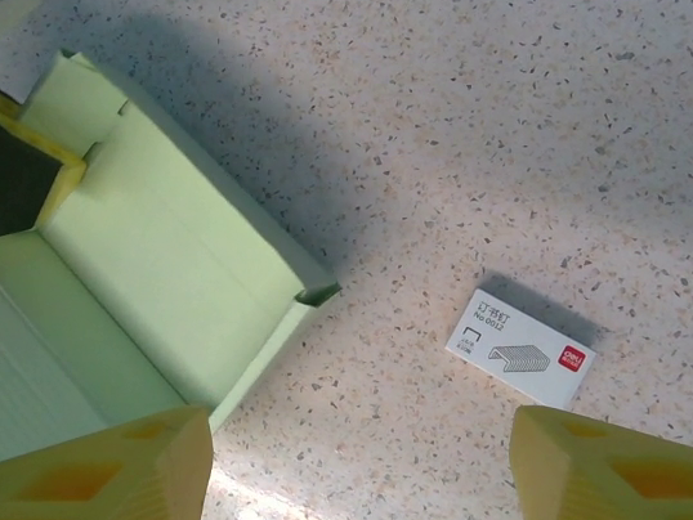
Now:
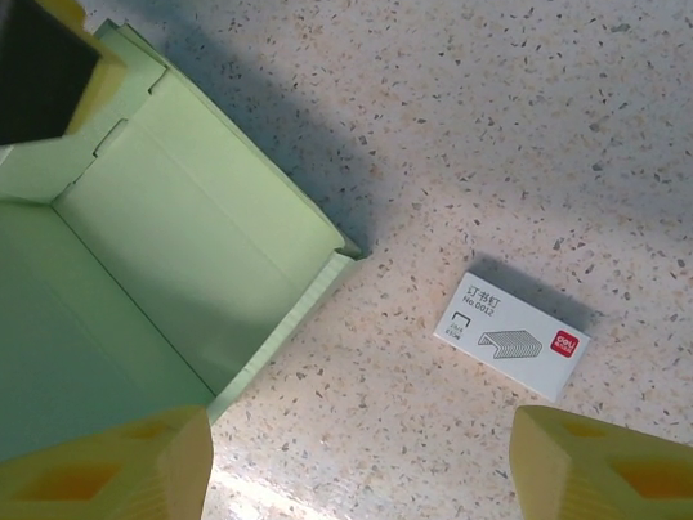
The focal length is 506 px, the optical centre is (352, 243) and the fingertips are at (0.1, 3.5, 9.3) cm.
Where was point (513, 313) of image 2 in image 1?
[522, 329]
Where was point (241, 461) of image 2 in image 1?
[258, 469]
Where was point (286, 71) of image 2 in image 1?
[304, 94]
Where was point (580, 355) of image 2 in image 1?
[586, 370]
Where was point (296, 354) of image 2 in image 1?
[312, 366]
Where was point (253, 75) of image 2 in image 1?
[272, 97]
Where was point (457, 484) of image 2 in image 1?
[468, 494]
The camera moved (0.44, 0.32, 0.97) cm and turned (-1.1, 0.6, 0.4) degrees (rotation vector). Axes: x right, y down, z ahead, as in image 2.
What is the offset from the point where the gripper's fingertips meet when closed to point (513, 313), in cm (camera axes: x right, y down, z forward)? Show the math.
In image 1: (522, 329)
Lens distortion: small
With the camera's turn undone = (522, 329) rotated by (1.1, -0.6, -0.4) degrees = (516, 318)
Shift in y = 318 − 313 = 5 px, too small to triangulate
Estimated depth ≈ 20.1 cm
Right of the camera = (x − centre x) × depth / focal length = (513 − 352) × 20.1 / 506 = 6.4 cm
Down from the camera = (y − centre y) × depth / focal length = (313 − 243) × 20.1 / 506 = 2.8 cm
From the fingertips = (right, down, depth) − fingertips = (6.4, 2.8, 20.1) − (0.1, 3.5, 9.3) = (6.3, -0.7, 10.8) cm
Would the fingertips close on that exact spot? no
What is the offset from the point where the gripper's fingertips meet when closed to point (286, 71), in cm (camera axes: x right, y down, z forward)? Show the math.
In image 1: (304, 94)
Lens distortion: small
With the camera's turn undone = (304, 94) rotated by (1.1, -0.6, -0.4) degrees = (297, 84)
Shift in y = 84 − 71 = 13 px
Pixels from centre = 84 − 243 = -159 px
Depth = (focal length × move down − pixels from centre × move ahead) / shift = (506 × 0.32 − (-159) × 0.97) / 13 = (161.92 − (-154.23)) / 13 = 316.15 / 13 = 24.3 cm
Right of the camera = (x − centre x) × depth / focal length = (286 − 352) × 24.3 / 506 = -3.2 cm
Down from the camera = (y − centre y) × depth / focal length = (71 − 243) × 24.3 / 506 = -8.3 cm
From the fingertips = (right, down, depth) − fingertips = (-3.2, -8.3, 24.3) − (0.1, 3.5, 9.3) = (-3.3, -11.8, 15.0) cm
Would the fingertips close on that exact spot? no
